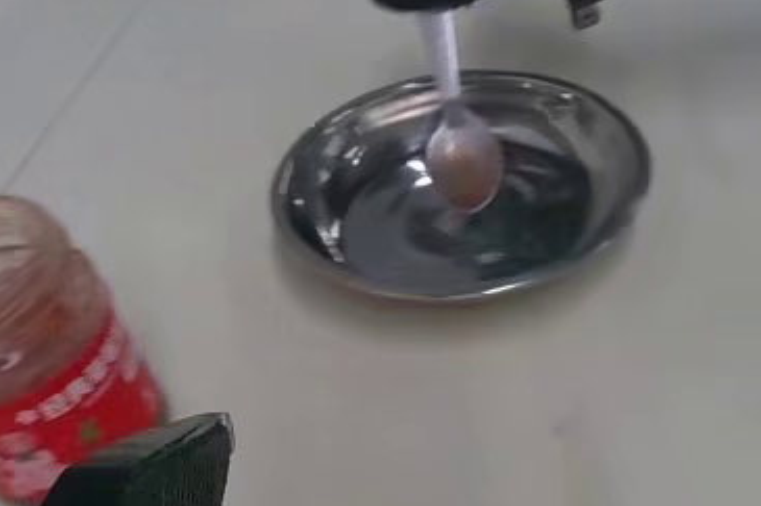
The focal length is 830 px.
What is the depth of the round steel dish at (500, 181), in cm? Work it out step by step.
Real size ≈ 13.5 cm
Edges: (273, 213), (647, 161)
Size in pixels = √((647 − 273)² + (213 − 161)²) = 378 px
Depth = focal length × real size / size in pixels = 830 × 13.5 / 378 = 29.6 cm
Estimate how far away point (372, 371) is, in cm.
27.3
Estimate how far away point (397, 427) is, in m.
0.26
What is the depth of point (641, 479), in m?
0.23
